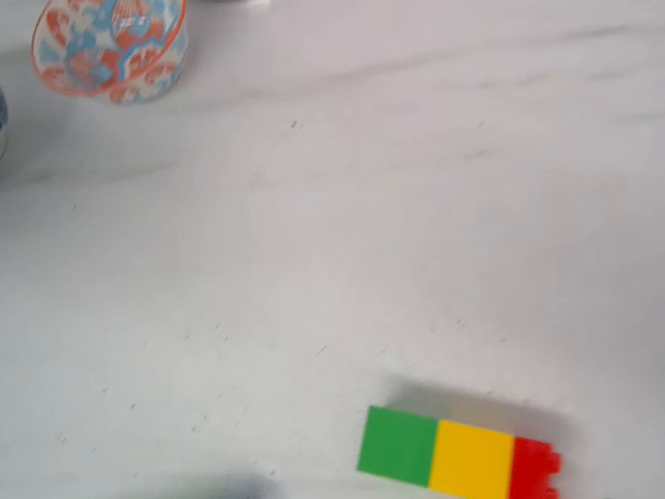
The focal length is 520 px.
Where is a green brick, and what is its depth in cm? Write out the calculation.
Location: (399, 441)
Opposite edges: (363, 439), (433, 453)
Size in the image = √((433 - 363)² + (453 - 439)²) = 71 px
Real size ≈ 3.7 cm
Depth = focal length · real size / size in the image = 520 · 3.7 / 71 = 27.1 cm
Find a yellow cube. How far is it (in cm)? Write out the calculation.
Location: (471, 454)
Opposite edges: (434, 454), (510, 472)
Size in the image = √((510 - 434)² + (472 - 454)²) = 78 px
Real size ≈ 3.8 cm
Depth = focal length · real size / size in the image = 520 · 3.8 / 78 = 25.3 cm
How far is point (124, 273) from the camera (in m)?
0.368
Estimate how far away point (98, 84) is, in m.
0.406
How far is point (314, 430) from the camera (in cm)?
31.1
